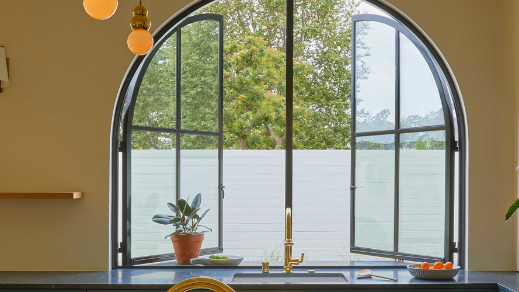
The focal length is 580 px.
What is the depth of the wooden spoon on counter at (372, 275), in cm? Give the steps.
Edge pixels: (355, 275), (396, 278)
True size ~ 25.4 cm
Size in pixels = sqrt((396 - 355)**2 + (278 - 275)**2) = 41 px
Depth = focal length * true size / size in pixels = 580 * 25.4 / 41 = 359.3 cm
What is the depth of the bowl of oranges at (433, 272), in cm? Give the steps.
Edge pixels: (407, 269), (460, 269)
True size ~ 31.7 cm
Size in pixels = 460 - 407 = 53 px
Depth = focal length * true size / size in pixels = 580 * 31.7 / 53 = 346.9 cm
